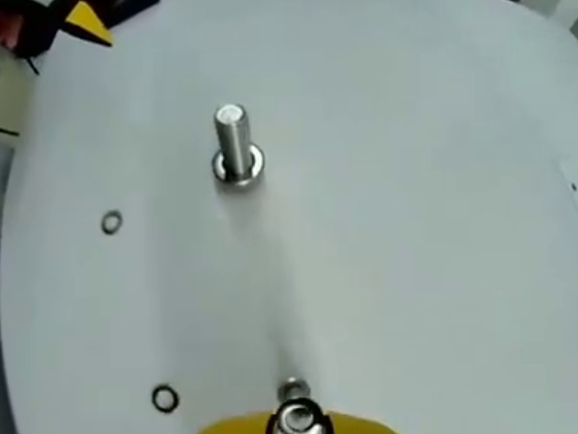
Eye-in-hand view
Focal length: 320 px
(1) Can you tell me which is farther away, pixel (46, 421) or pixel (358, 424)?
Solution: pixel (46, 421)
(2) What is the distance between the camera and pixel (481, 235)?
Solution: around 0.225 m
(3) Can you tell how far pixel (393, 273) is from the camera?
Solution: around 0.208 m
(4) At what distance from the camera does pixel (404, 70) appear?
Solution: around 0.302 m
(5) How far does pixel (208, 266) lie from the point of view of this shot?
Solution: around 0.204 m
